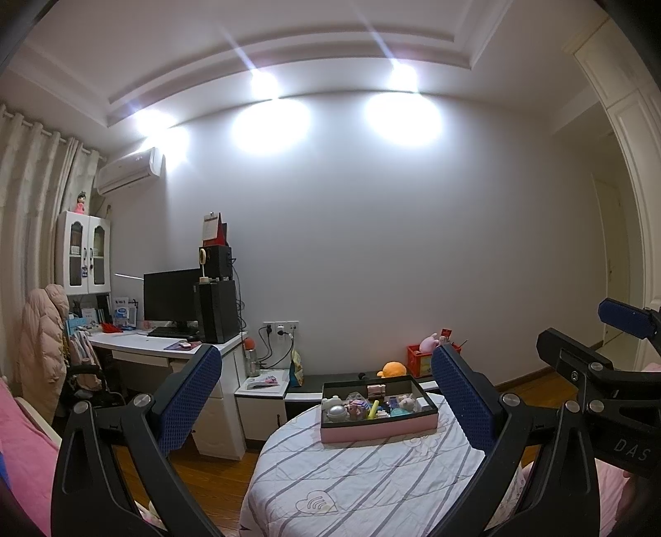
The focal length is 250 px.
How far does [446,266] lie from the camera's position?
1634 mm

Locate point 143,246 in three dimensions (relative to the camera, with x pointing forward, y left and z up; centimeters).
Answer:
(174.4, 152.6, 21.3)

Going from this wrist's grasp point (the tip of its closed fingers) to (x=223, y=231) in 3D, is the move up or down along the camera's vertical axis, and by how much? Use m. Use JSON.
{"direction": "up", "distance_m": 0.296}

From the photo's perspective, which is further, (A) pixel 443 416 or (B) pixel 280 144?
(B) pixel 280 144

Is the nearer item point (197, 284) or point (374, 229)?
point (197, 284)

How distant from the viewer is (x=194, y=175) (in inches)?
67.99

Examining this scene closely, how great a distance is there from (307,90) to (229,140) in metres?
0.743

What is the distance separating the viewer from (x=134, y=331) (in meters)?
1.572

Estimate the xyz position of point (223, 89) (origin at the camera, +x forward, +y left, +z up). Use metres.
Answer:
(1.466, 0.774, 1.399)

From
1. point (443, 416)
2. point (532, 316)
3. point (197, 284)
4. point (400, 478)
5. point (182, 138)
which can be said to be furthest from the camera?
point (182, 138)

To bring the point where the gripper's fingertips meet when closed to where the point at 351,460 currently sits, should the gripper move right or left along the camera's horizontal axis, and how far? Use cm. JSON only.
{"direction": "right", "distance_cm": 5.5}

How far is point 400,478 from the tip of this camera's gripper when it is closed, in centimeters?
42.3

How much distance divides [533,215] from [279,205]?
2108mm

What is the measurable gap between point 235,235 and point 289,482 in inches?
62.70

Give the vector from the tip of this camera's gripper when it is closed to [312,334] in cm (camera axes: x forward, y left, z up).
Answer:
(152.6, 8.1, -38.1)

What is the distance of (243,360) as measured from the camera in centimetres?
151.2

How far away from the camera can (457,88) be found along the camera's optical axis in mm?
1506

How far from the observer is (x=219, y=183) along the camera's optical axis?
1712mm

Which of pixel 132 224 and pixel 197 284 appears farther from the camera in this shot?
pixel 132 224

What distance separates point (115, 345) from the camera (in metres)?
1.172

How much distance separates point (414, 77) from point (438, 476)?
7.439 feet

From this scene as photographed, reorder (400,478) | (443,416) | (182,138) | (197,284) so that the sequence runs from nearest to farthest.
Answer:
(400,478) < (443,416) < (197,284) < (182,138)

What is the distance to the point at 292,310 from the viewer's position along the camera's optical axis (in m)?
1.665

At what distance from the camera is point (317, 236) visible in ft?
5.476

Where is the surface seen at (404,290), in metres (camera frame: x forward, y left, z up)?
(1.641, -0.536, -0.123)

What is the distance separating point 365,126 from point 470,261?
4.143 ft

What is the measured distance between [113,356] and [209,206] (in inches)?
50.30
